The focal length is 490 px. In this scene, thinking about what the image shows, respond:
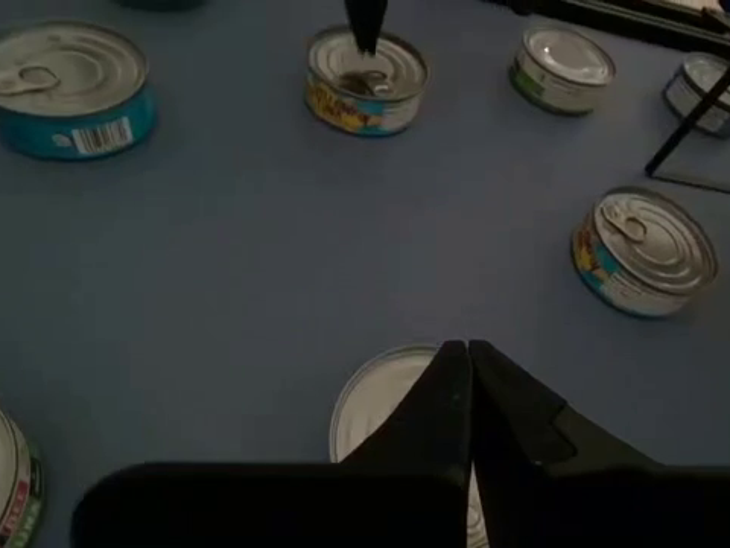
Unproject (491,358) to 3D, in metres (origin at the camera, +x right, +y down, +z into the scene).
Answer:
(0.024, 0.016, 0.092)

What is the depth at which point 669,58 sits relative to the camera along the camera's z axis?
50.4cm

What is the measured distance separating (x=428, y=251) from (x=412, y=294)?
3.3 cm

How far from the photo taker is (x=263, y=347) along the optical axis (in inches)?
9.64

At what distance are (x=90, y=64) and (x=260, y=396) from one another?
21.5 centimetres

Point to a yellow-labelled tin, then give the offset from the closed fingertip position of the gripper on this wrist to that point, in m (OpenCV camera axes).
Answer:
[642,253], offset (0.146, -0.032, 0.174)

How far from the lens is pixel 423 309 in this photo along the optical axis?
10.67 inches

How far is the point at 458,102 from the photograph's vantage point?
387 mm

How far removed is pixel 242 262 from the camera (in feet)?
0.887

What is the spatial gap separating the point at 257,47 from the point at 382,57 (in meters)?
0.099

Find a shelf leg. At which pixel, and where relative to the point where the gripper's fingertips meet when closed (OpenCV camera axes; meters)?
(715,92), offset (0.219, -0.145, 0.207)

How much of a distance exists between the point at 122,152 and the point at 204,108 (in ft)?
0.203

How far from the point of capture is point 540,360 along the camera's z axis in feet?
0.864

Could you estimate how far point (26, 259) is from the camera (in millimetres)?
253

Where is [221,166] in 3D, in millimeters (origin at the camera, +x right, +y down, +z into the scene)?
(-85, -64, 307)

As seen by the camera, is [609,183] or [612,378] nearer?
[612,378]

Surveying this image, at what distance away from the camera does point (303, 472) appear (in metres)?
0.035

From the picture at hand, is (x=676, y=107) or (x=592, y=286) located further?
(x=676, y=107)
